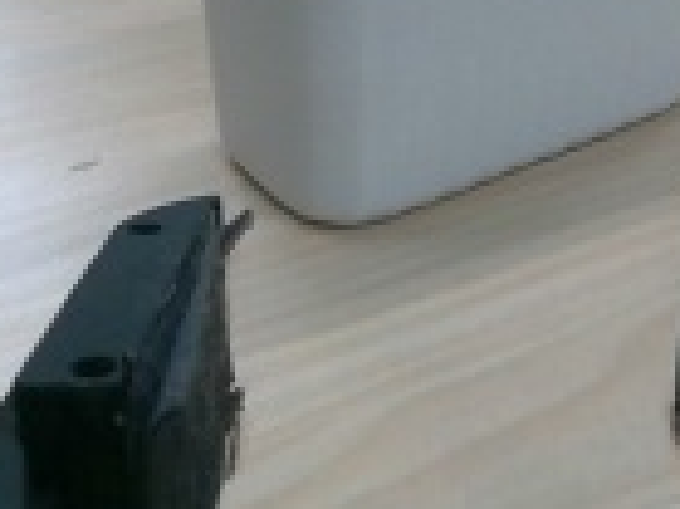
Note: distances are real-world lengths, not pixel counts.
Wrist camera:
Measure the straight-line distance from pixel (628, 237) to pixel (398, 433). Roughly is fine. 0.09 m
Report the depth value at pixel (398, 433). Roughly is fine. 0.22 m
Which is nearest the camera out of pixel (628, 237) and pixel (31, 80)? pixel (628, 237)
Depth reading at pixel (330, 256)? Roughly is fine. 0.27 m
